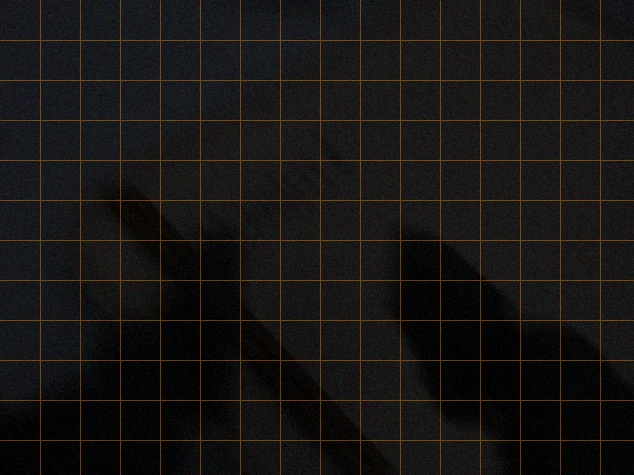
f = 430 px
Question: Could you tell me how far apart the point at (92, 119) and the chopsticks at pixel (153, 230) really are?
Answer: ~7.8 cm.

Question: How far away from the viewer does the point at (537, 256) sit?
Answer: ~20.8 cm.

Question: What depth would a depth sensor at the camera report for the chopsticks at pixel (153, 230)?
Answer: ~17.6 cm.

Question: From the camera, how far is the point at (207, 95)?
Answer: ~23.1 cm.

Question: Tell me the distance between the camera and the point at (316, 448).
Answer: ~14.6 cm.

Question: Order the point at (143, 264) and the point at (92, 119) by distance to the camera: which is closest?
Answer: The point at (143, 264).

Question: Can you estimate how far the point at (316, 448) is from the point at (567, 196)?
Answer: ~18.1 cm.

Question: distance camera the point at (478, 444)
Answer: ~15.8 cm.

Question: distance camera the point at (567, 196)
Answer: ~23.2 cm.

